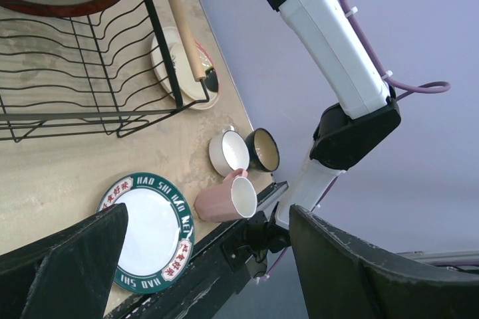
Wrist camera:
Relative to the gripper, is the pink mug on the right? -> Yes.
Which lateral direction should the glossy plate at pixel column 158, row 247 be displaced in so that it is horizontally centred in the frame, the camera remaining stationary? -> Right.
